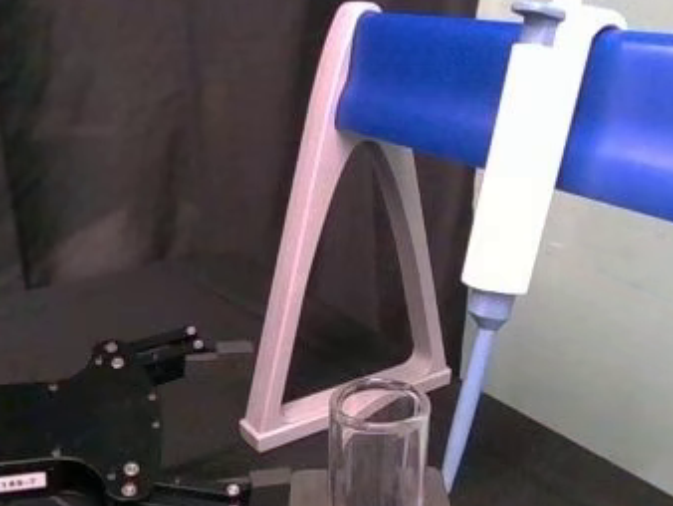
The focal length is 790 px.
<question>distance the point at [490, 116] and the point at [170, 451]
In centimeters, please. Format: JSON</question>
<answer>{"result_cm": 30.3}</answer>
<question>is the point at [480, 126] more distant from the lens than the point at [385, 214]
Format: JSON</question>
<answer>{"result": false}</answer>
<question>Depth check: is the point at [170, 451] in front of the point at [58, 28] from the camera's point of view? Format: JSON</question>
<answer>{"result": true}</answer>
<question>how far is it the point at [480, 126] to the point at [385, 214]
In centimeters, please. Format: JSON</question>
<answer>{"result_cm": 53.7}</answer>
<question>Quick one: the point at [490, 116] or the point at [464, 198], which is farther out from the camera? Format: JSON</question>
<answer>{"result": "point at [464, 198]"}</answer>
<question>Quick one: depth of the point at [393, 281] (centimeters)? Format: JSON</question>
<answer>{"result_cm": 95.1}</answer>
